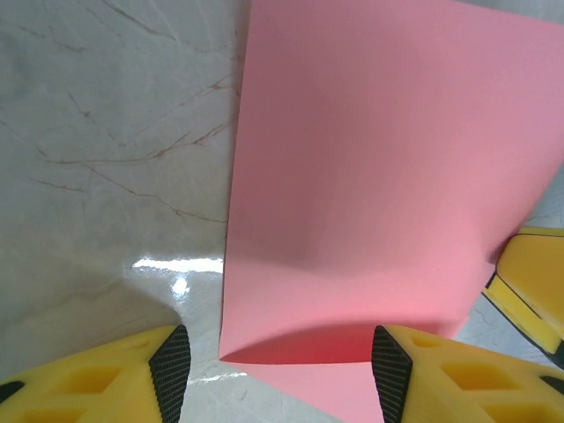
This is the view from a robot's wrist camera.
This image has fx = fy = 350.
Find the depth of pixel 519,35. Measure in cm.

12.0 cm

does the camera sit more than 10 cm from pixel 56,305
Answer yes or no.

no

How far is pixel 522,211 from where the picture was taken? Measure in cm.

17.5 cm

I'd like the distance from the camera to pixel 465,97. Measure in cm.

11.8 cm

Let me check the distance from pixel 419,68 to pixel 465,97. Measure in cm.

2.8 cm

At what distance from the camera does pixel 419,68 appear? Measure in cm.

10.2 cm

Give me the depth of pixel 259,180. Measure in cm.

8.8 cm

